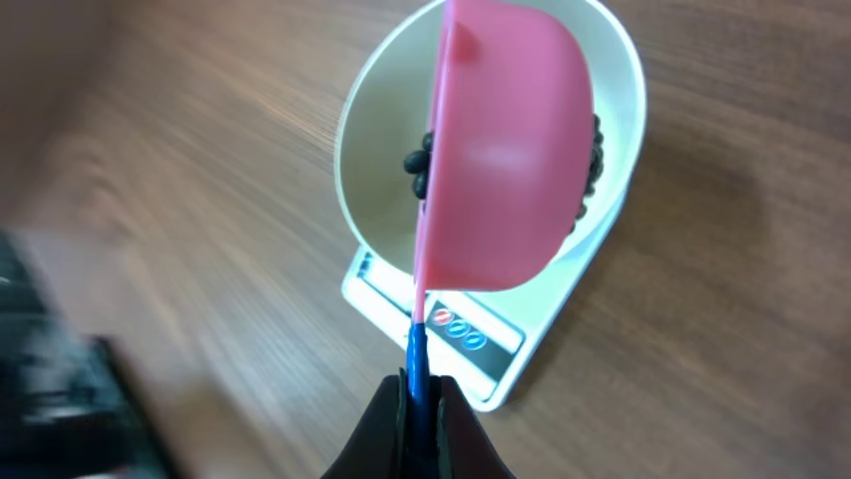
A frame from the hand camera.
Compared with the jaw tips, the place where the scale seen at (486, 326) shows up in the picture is higher.
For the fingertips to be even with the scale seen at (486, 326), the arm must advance 16.3 cm.
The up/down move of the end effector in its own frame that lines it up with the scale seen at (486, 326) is 10.0 cm down.
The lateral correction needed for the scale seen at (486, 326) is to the right.
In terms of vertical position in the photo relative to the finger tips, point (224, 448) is further down.
